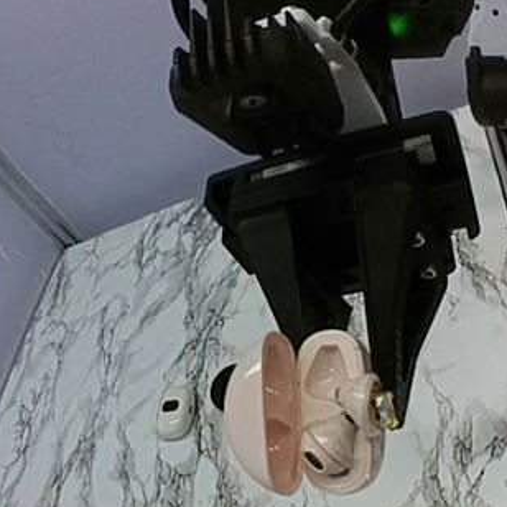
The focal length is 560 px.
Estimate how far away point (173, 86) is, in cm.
13.5
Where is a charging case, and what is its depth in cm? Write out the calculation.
Location: (283, 392)
Edges: (224, 415), (367, 411)
Span in pixels = √((367 − 224)² + (415 − 411)²) = 143 px
True span ≈ 4.0 cm
Depth = focal length × true span / span in pixels = 560 × 4.0 / 143 = 15.7 cm
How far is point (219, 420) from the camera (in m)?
0.516
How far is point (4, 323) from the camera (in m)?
0.809
